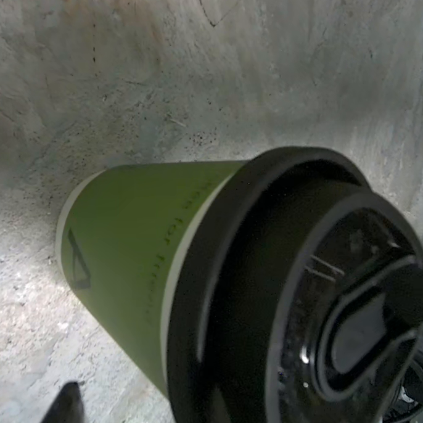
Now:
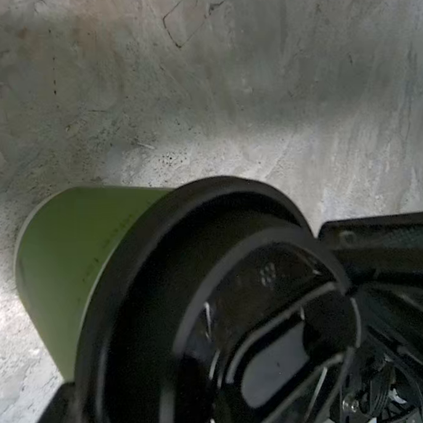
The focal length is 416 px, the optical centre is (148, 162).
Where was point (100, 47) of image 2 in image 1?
[138, 18]
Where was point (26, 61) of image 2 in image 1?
[68, 25]
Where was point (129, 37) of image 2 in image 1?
[166, 11]
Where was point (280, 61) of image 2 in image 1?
[306, 50]
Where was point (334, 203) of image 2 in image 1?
hidden
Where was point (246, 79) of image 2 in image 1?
[274, 64]
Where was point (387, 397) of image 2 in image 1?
[395, 394]
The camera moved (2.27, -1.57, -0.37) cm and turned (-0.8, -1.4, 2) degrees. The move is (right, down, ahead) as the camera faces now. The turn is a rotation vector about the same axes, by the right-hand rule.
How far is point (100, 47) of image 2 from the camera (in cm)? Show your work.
In image 1: (138, 18)
Lens distortion: small, but non-square pixels can throw off triangulation
Depth ≈ 21.3 cm
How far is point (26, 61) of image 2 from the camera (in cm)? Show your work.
In image 1: (68, 25)
Lens distortion: small, but non-square pixels can throw off triangulation
Depth ≈ 19.4 cm
